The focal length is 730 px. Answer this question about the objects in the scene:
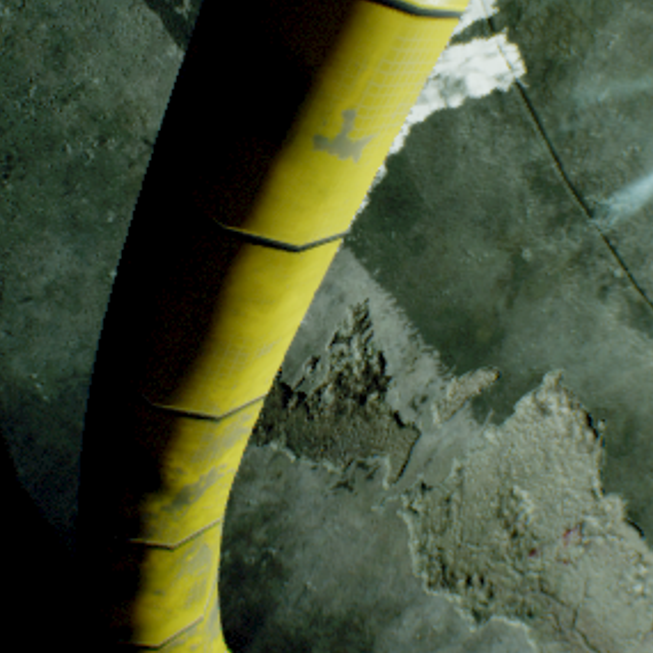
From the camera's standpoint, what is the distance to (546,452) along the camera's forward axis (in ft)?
11.9

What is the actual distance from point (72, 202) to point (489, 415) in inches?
84.7

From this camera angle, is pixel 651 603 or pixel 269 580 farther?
pixel 651 603

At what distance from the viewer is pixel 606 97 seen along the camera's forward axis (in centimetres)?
294

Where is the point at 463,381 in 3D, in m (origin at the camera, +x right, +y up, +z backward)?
(0.59, -0.21, -3.37)

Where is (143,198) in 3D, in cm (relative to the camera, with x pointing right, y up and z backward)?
(-38, 27, -147)

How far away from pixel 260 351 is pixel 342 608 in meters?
2.24

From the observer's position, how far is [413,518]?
3.50 meters

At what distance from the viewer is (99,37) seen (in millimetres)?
1894

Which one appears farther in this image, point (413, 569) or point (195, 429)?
point (413, 569)

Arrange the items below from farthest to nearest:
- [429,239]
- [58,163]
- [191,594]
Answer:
1. [429,239]
2. [191,594]
3. [58,163]

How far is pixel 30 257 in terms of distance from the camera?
215 cm

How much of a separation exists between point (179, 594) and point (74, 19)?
5.24ft

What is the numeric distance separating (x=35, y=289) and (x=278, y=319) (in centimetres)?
106

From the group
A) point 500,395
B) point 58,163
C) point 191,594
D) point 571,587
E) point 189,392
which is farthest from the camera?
point 571,587

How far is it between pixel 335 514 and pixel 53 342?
4.99ft

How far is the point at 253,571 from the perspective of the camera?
3240mm

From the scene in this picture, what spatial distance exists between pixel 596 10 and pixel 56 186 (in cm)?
206

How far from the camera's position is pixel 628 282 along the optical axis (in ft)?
11.4

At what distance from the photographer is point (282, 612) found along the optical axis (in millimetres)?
3368

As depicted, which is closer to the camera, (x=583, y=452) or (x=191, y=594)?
(x=191, y=594)

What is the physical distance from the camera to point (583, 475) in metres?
3.69

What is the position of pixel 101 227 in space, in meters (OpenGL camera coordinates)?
(-0.71, 0.32, -2.24)
